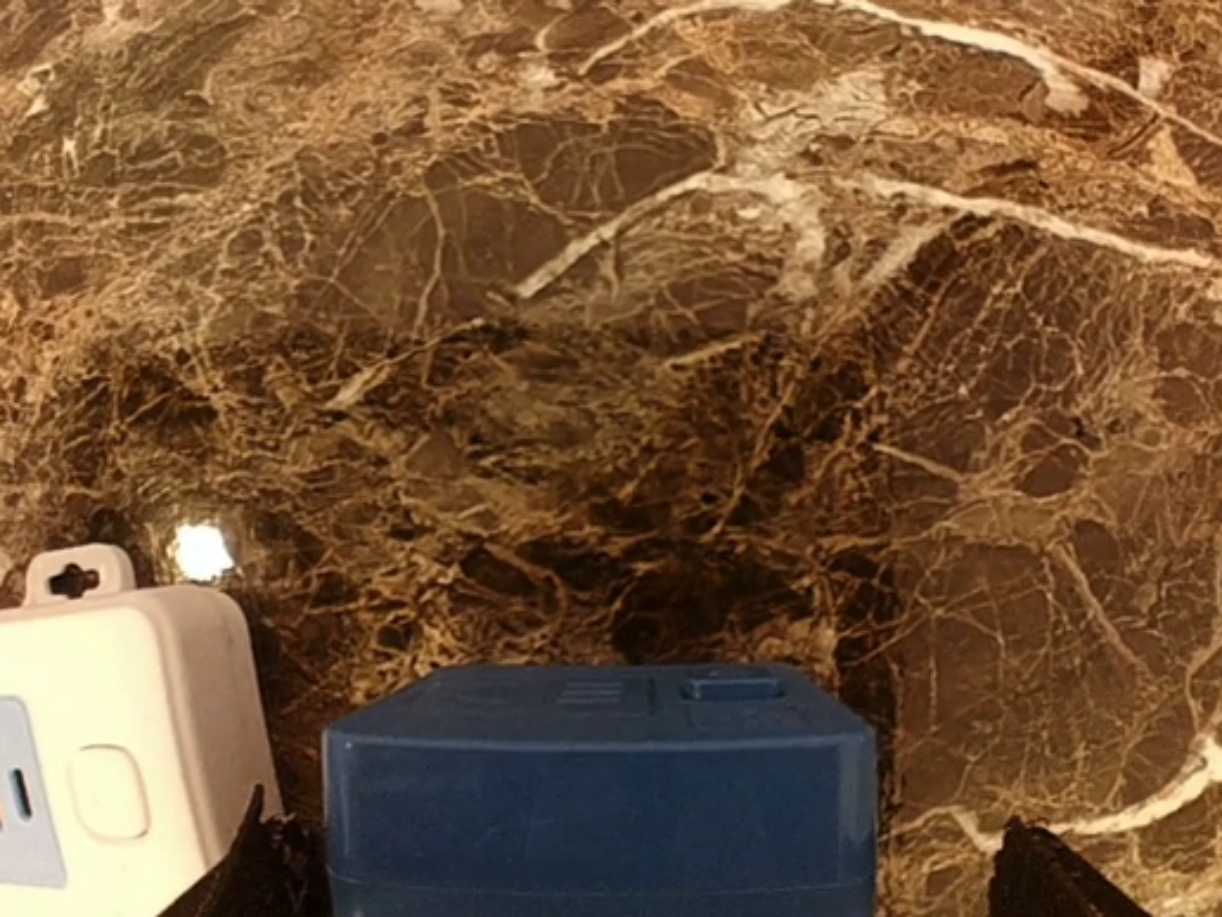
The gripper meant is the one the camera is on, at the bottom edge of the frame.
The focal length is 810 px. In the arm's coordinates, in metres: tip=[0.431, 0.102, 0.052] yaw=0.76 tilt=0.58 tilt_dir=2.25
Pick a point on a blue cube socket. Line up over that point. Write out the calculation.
Blue cube socket: at (595, 854)
Spot straight below the gripper: (679, 882)
Gap right in the image ≈ -0.009 m
Gap up in the image ≈ 0.012 m
Image right, in the arm's axes = (cos(yaw), sin(yaw)) = (cos(0.76), sin(0.76)) = (0.725, 0.689)
Image up, in the arm's axes = (-sin(yaw), cos(yaw)) = (-0.689, 0.725)
Move = gap right × image right + gap up × image up = -0.009 × (0.725, 0.689) + 0.012 × (-0.689, 0.725) = (-0.015, 0.002) m
Goal = tip + move = (0.431, 0.102) + (-0.015, 0.002) = (0.416, 0.104) m
Distance to move = √((-0.015)² + 0.002²) = 0.015 m
Lined up before the move (within 0.02 m)? 0.015 < 0.02, so yes
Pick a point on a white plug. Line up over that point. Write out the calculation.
White plug: at (107, 752)
Spot straight below the gripper: (679, 882)
Gap right in the image ≈ -0.087 m
Gap up in the image ≈ 0.010 m
Image right, in the arm's axes = (cos(yaw), sin(yaw)) = (cos(0.76), sin(0.76)) = (0.725, 0.689)
Image up, in the arm's axes = (-sin(yaw), cos(yaw)) = (-0.689, 0.725)
Move = gap right × image right + gap up × image up = -0.087 × (0.725, 0.689) + 0.010 × (-0.689, 0.725) = (-0.070, -0.053) m
Goal = tip + move = (0.431, 0.102) + (-0.070, -0.053) = (0.361, 0.049) m
Distance to move = √((-0.070)² + (-0.053)²) = 0.088 m
Lined up before the move (within 0.02 m)? 0.088 ≥ 0.02, so no
